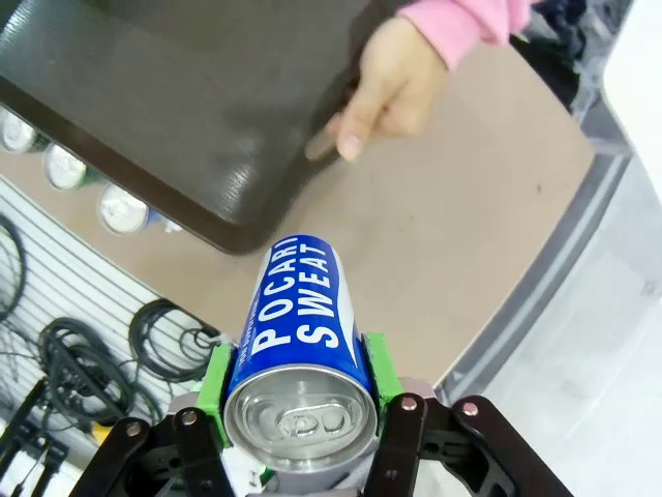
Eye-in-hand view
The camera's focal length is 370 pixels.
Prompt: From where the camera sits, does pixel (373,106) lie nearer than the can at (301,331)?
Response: no

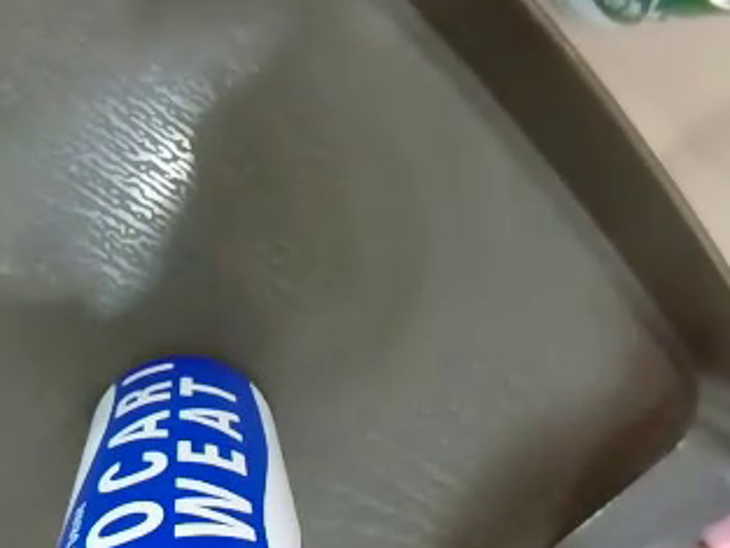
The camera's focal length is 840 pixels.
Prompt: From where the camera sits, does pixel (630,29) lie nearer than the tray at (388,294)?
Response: no

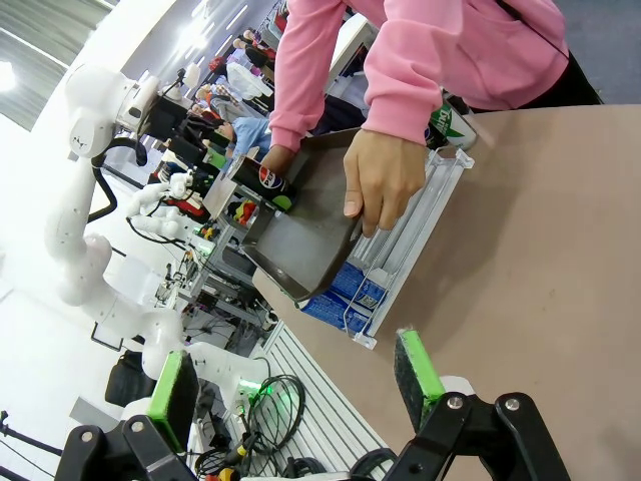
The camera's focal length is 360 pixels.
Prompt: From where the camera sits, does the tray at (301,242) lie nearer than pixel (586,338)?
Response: no

